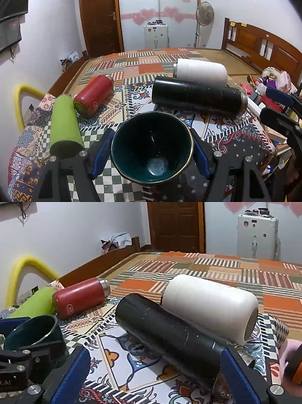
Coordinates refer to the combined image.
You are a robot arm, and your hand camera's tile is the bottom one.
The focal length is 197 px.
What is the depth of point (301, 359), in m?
0.309
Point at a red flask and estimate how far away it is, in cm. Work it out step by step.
Location: (80, 297)
Edge pixels: (77, 282), (87, 310)
Size in pixels = sqrt((87 - 77)**2 + (310 - 282)**2) = 30 px
Physical size ~ 6.3 cm
Depth = focal length * physical size / size in pixels = 197 * 6.3 / 30 = 41.4 cm
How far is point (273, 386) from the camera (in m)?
0.073
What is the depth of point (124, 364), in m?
0.261
